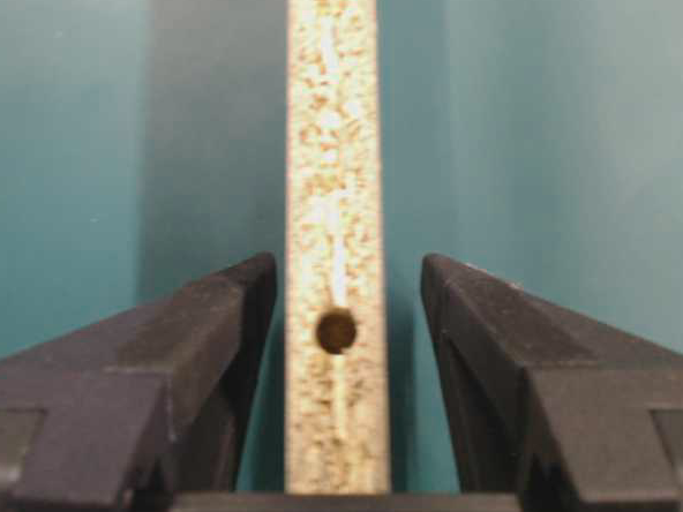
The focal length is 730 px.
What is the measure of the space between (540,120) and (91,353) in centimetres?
13.3

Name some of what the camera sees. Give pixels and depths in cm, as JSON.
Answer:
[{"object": "board", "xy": [334, 147], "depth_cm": 12.6}]

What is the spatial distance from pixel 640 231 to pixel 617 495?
0.409 feet

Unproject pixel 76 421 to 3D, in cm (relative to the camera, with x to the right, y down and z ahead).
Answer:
(-2.7, 1.7, 7.3)

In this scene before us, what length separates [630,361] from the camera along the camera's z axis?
3.31 inches

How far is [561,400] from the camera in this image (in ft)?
0.252

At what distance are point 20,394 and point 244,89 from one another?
125mm

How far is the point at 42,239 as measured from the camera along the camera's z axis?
18.0 centimetres

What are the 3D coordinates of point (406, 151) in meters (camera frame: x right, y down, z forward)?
(0.016, -0.026, 0.183)

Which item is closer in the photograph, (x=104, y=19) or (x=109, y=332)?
(x=109, y=332)

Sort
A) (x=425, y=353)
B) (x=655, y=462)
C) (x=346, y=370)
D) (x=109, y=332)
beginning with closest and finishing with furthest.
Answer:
(x=655, y=462)
(x=109, y=332)
(x=346, y=370)
(x=425, y=353)

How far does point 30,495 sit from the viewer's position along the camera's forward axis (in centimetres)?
6.5

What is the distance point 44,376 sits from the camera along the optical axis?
0.080 metres

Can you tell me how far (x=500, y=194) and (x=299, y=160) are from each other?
0.072 meters

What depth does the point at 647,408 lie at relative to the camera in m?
0.075

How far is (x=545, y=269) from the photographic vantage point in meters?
0.176

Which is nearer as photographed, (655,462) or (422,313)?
(655,462)

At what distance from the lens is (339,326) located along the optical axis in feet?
0.413
